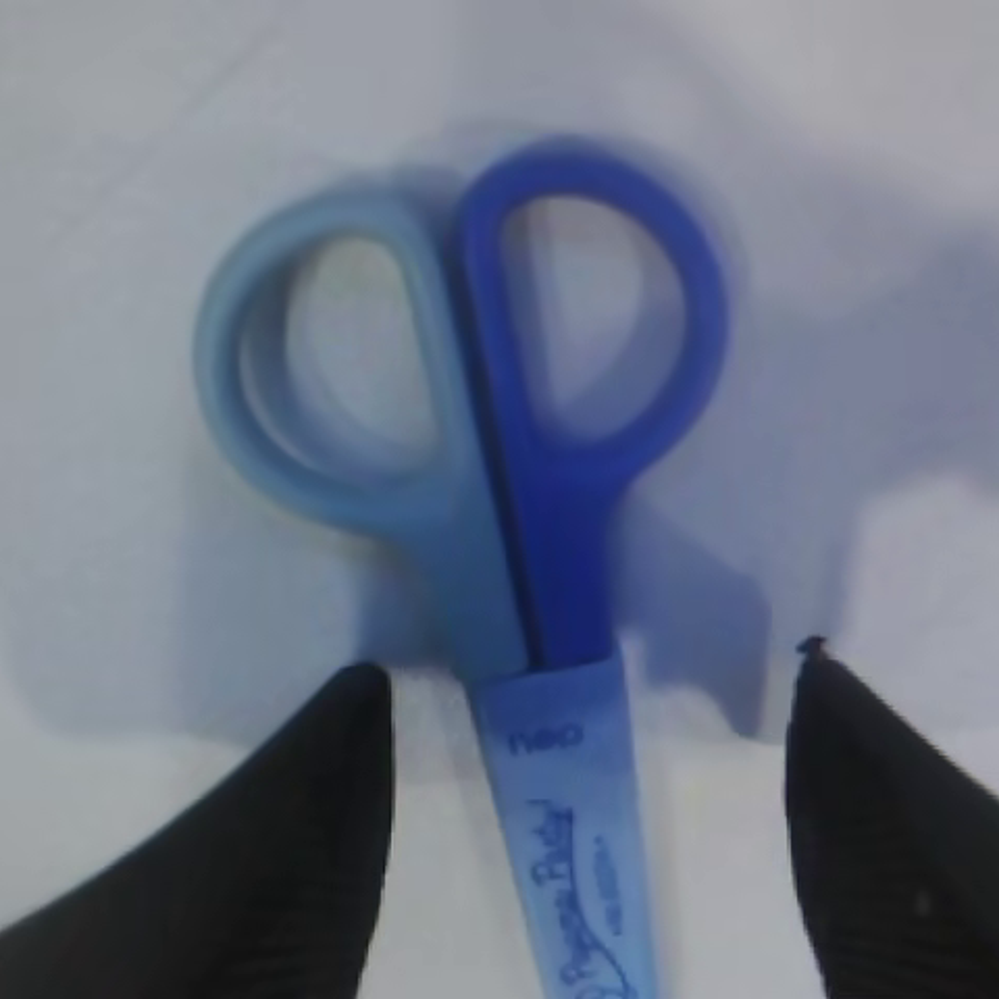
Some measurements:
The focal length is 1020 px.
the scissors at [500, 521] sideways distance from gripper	left by 10 mm
